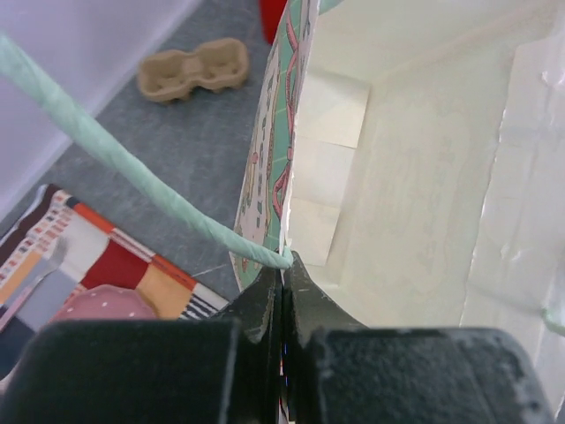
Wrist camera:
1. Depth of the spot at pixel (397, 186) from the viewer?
23.8 centimetres
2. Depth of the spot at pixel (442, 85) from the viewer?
22.1 centimetres
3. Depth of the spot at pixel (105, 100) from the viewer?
72.1 centimetres
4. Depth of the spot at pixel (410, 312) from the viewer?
22.1 centimetres
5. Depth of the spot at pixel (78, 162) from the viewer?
67.2 centimetres
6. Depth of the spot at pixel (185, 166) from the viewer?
65.5 centimetres
